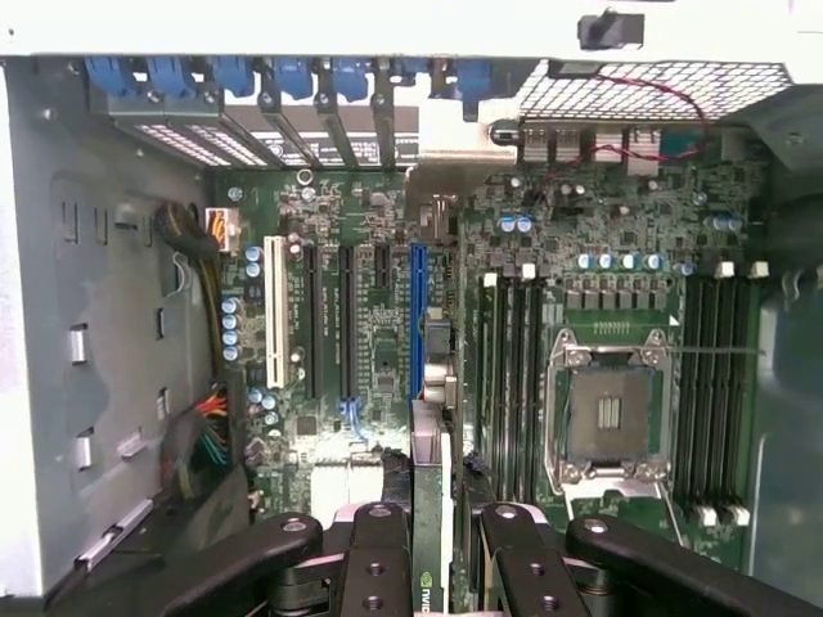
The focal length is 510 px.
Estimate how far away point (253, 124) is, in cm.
20.0
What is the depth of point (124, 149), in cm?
20.4
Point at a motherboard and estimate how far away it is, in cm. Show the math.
Location: (570, 305)
Edges: (223, 327), (755, 357)
Span in pixels = sqrt((755 - 223)^2 + (357 - 327)^2) = 533 px
True span: about 31.8 cm
Depth = focal length * true span / span in pixels = 510 * 31.8 / 533 = 30.4 cm
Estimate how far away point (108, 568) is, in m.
0.180
